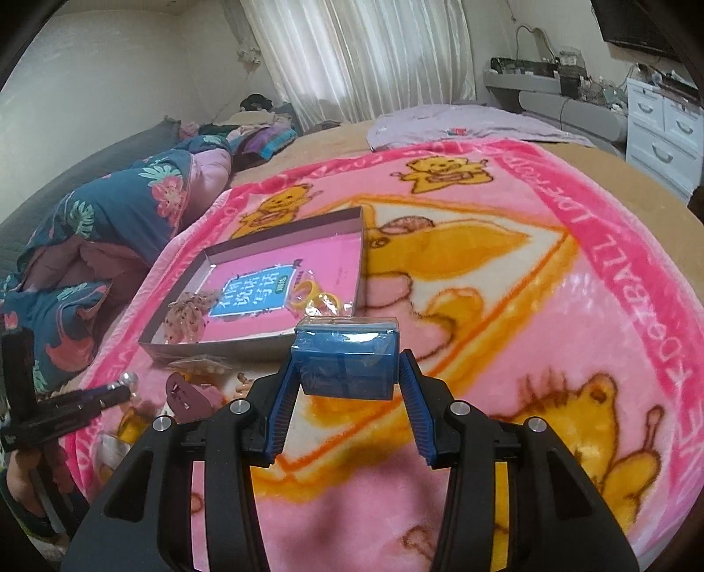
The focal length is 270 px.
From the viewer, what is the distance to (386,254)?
1.104 feet

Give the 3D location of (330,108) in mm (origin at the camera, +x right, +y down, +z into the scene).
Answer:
(-190, -1807, 2266)

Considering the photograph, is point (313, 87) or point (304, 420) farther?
point (313, 87)

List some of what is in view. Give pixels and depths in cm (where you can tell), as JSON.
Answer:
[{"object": "small clear packet", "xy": [200, 365]}, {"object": "small blue box", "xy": [346, 359], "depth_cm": 9.9}]

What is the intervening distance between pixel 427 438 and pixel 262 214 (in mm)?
594

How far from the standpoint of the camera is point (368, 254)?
0.350 m

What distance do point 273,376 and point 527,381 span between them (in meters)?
0.180

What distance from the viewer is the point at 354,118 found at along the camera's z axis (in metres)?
2.300

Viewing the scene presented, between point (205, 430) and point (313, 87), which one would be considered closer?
point (205, 430)

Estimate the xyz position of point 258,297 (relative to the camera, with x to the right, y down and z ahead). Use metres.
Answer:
(-0.117, 0.011, 0.336)

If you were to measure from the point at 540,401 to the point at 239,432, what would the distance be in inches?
7.57

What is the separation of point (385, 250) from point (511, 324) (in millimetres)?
189

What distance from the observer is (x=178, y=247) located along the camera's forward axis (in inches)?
22.12

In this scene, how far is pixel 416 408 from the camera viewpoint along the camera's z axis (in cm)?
8.5

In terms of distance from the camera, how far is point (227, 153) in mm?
1063

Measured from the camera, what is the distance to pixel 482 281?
0.255 metres

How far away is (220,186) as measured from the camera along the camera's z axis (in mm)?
882

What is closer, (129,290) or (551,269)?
(551,269)
